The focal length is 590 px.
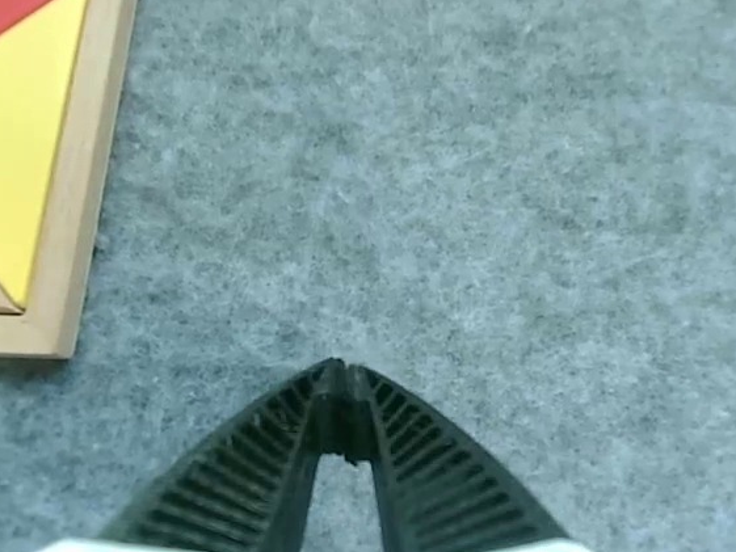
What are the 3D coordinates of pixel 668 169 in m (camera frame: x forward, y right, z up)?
(0.162, 0.083, 0.029)

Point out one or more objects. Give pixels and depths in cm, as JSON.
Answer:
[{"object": "tray", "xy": [72, 213], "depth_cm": 14.9}]

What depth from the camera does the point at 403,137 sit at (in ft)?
0.539

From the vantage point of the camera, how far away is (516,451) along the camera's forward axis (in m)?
0.142

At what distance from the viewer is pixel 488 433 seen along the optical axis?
5.64 inches

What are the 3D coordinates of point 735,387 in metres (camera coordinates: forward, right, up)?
(0.146, 0.091, -0.028)

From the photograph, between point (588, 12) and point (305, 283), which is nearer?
point (305, 283)

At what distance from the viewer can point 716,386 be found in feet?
0.478

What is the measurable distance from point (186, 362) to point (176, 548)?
71 mm

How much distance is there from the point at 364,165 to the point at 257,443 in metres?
0.086

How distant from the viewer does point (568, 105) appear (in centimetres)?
16.8

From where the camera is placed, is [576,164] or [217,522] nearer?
[217,522]

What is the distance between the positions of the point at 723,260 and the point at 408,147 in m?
0.089

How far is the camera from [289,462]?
0.096m

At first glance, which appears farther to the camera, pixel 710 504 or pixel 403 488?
pixel 710 504

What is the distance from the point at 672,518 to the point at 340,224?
4.21 inches

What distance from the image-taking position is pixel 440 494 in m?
0.089

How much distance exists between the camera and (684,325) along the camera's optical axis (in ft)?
0.492
